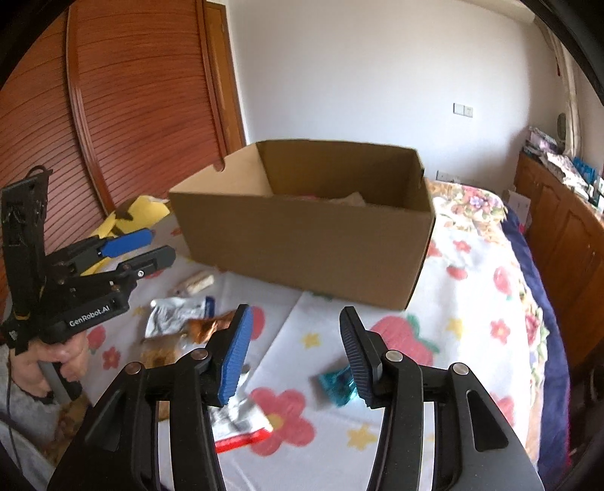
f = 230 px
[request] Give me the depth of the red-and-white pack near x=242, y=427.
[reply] Depth: 0.140 metres.
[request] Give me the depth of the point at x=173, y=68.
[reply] Depth: 0.642 metres.
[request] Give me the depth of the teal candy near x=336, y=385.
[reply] Depth: 0.170 metres.
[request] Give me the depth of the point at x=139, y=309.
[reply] Depth: 0.257 metres.
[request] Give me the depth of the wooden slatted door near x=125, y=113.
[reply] Depth: 0.542 metres.
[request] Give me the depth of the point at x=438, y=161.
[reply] Depth: 1.491 metres.
